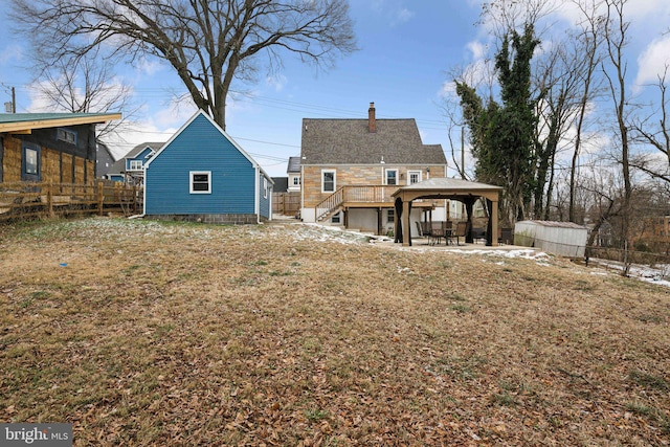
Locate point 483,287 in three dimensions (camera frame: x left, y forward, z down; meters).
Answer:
(-3.29, 7.71, 1.42)

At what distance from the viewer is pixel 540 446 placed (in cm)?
294

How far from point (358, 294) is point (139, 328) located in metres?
3.59

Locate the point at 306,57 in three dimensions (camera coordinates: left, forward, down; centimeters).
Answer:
(185, 2236, -1071)

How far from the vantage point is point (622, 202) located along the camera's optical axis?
61.3 ft

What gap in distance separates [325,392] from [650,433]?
9.87 ft

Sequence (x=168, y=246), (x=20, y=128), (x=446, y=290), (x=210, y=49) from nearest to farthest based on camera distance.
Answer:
(x=446, y=290) < (x=168, y=246) < (x=20, y=128) < (x=210, y=49)

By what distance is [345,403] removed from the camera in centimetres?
336

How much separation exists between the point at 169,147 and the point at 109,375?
46.8ft

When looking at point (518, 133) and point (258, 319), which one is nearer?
point (258, 319)

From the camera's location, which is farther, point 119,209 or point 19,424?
point 119,209

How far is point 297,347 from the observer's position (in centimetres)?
435

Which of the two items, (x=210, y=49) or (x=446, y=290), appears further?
(x=210, y=49)

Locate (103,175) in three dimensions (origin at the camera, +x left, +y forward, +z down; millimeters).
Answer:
(28370, 42500, -5892)

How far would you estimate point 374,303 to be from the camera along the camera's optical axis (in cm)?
614

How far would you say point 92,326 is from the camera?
4.63m

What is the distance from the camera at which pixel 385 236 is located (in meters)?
19.1

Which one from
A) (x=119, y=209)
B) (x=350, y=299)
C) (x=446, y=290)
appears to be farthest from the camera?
(x=119, y=209)

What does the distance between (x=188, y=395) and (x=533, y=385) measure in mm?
3656

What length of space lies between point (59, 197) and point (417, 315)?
15.7m

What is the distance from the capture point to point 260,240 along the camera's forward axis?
463 inches

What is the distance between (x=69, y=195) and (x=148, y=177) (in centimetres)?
303

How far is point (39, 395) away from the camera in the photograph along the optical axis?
10.7ft
